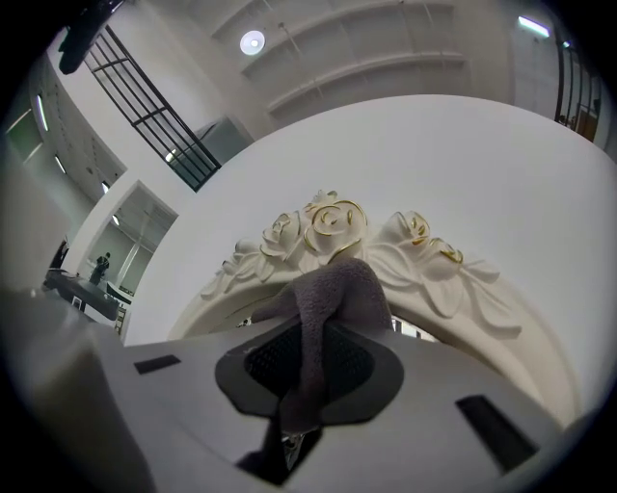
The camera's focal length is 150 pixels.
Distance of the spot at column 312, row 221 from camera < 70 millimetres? No
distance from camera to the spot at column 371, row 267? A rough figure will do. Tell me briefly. 93 millimetres, roughly.
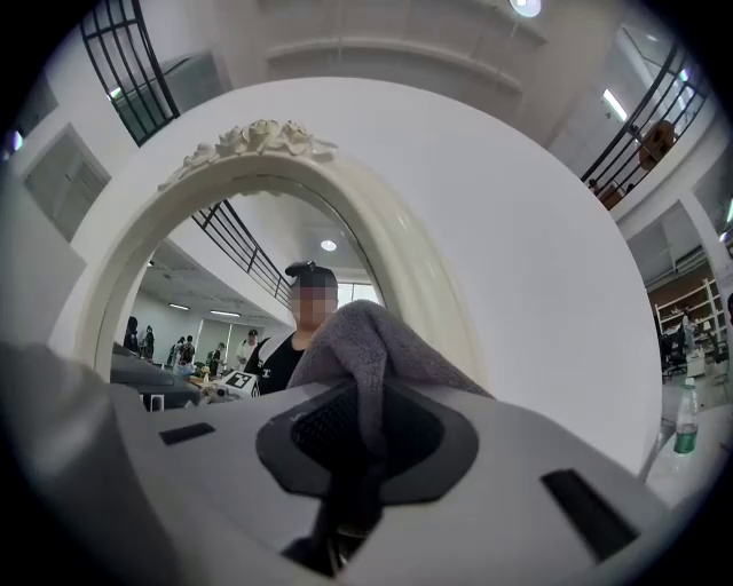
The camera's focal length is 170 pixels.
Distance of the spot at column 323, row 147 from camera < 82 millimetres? No
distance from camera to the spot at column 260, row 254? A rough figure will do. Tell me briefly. 3502 millimetres, roughly.
